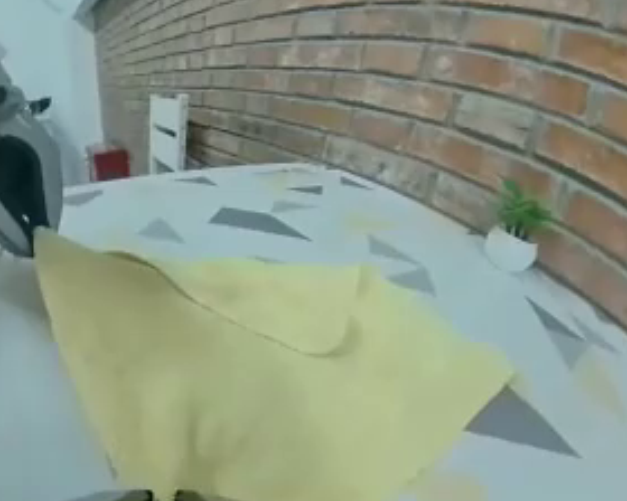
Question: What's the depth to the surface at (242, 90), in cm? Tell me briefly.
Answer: About 88.1 cm.

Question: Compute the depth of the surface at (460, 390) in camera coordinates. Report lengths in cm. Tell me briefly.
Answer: Looks like 22.1 cm.

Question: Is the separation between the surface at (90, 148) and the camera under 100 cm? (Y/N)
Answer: N.

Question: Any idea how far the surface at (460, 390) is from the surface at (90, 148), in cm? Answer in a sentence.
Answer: That's roughly 230.4 cm.

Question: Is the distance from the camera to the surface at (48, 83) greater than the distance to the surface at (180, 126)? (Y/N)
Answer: Y.

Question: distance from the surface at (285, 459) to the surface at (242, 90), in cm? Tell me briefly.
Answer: Estimated: 91.7 cm.

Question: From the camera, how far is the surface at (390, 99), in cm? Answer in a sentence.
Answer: I'd say 59.4 cm.

